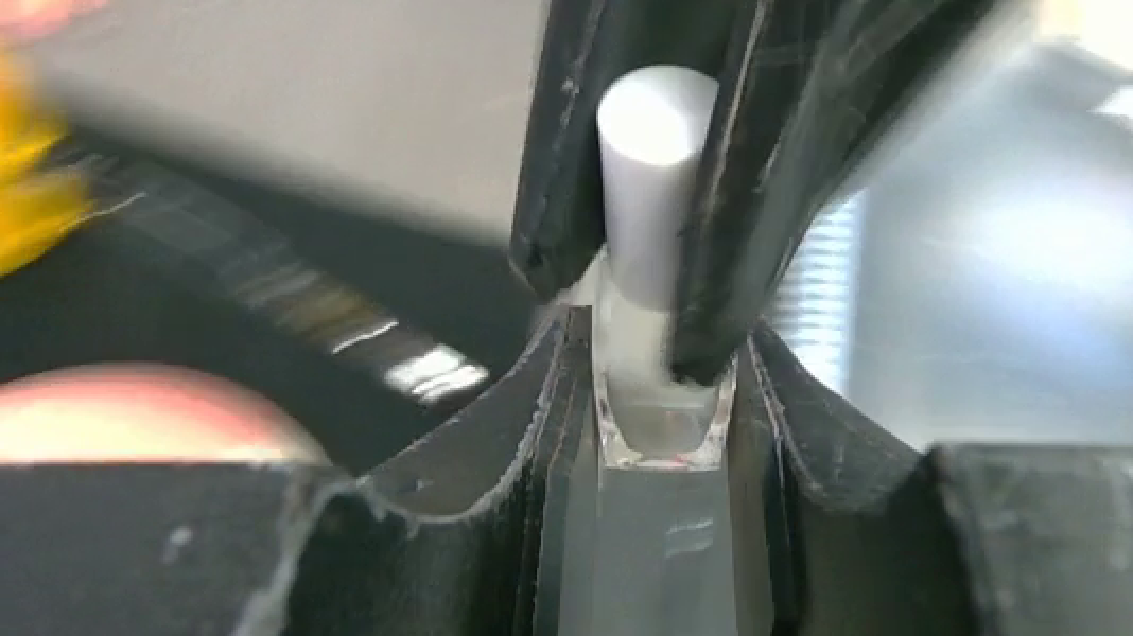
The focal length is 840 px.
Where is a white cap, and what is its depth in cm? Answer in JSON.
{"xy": [658, 107], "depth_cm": 9.6}
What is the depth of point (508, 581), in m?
0.06
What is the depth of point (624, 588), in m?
0.41
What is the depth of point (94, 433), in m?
0.35
